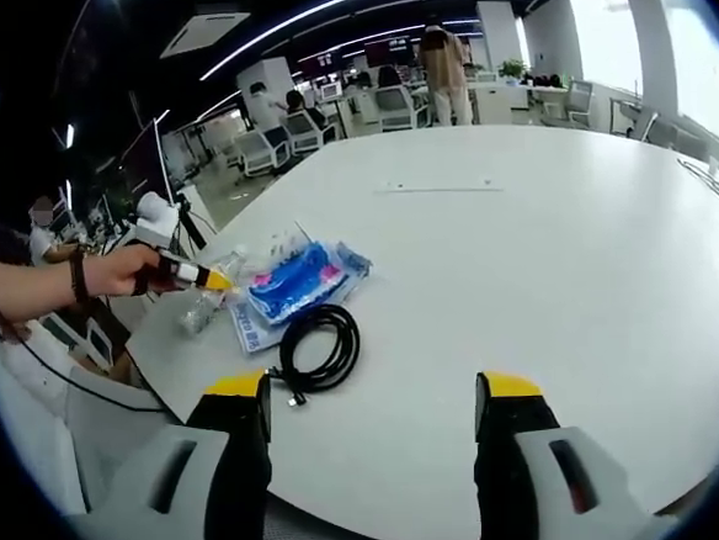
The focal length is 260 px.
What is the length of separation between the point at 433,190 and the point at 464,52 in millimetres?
2479

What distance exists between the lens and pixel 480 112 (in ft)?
7.580

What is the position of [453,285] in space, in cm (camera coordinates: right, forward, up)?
(11.8, 31.2, -2.0)

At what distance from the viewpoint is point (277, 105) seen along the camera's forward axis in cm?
300.1

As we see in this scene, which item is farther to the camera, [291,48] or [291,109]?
[291,48]

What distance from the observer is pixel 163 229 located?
29.2cm

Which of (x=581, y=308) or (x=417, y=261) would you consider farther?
(x=417, y=261)

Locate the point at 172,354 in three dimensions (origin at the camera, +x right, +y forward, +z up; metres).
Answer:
(-0.323, 0.348, -0.150)

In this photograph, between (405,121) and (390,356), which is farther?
(405,121)

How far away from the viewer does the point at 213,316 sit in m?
0.392

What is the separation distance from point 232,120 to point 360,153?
5.357 meters

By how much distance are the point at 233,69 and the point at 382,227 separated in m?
6.378

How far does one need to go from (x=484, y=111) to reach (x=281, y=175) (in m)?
2.623

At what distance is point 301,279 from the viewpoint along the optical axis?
360mm

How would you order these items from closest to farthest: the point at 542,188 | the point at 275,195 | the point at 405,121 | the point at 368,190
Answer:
the point at 542,188 → the point at 368,190 → the point at 275,195 → the point at 405,121

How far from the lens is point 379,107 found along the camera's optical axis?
2406mm

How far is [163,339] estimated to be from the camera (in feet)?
1.261

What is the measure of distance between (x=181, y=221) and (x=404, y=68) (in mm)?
3018

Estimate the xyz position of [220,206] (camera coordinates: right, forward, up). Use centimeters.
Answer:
(-210.0, 345.0, 93.6)

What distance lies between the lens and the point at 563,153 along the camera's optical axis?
0.517m

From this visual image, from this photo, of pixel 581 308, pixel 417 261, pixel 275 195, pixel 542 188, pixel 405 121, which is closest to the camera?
pixel 581 308

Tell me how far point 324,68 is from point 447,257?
3678 millimetres

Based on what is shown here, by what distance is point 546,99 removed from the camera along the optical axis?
2.022 m
